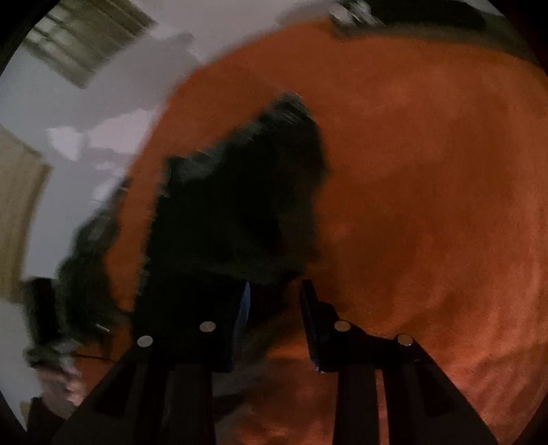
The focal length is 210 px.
**Looking at this photo, what's the depth of the point at x=295, y=190? Write numbers in words.**
Nine inches.

**Give the depth of the point at x=316, y=376 relative to the camera. Write numbers in words.**
Six inches.

**Is the point at x=442, y=314 nearer than 3 inches to the camera or not? (yes/no)**
No.

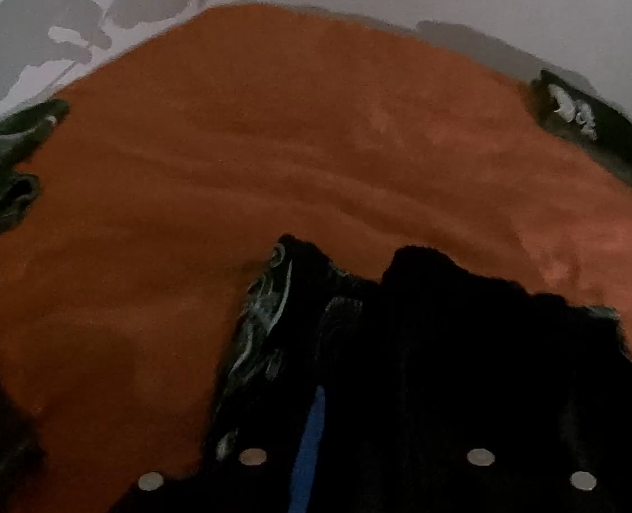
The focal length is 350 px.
**Looking at this photo, what's the depth of the point at x=298, y=200? Write numbers in words.**
Eleven inches.

**Give the depth of the point at x=508, y=221 relative to the camera. Write numbers in words.**
Twelve inches.

**Is the point at x=83, y=446 nearer than 4.2 inches to the camera or not? (yes/no)**
No.

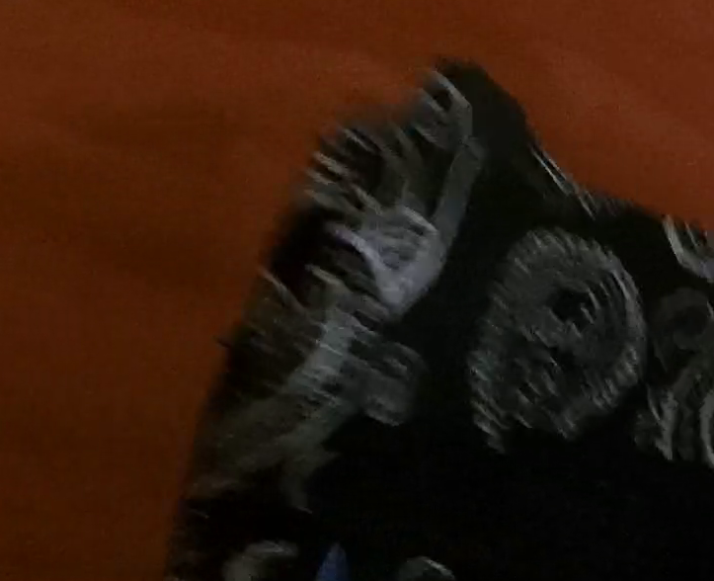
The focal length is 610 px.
**Looking at this photo, what's the depth of the point at x=30, y=334? Write numbers in words.**
Nine inches.

**Give the depth of the point at x=16, y=525 relative to the camera. Write numbers in words.**
Eight inches.

**Is the point at x=664, y=321 nearer than 3 inches to the camera or not? (yes/no)**
No.

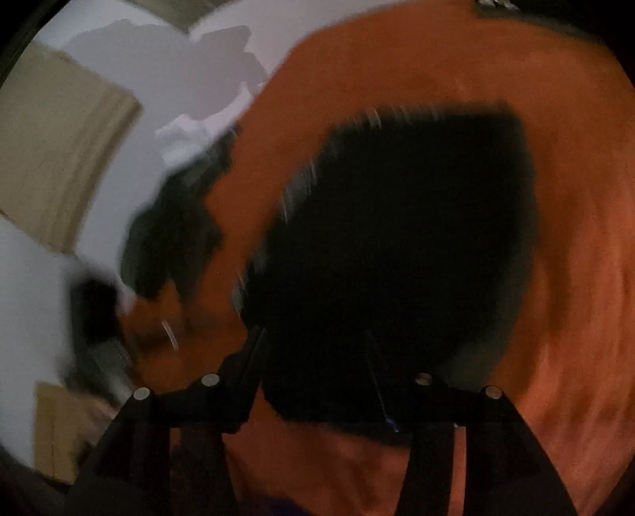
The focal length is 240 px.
**Looking at this photo, what's the depth of the point at x=166, y=245? Write numbers in words.**
Eighteen inches.

**Give the depth of the point at x=145, y=126 relative to the camera. Write numbers in words.**
Twenty-three inches.

**Is the point at x=189, y=196 nearer than 10 inches to the camera or not? (yes/no)**
No.

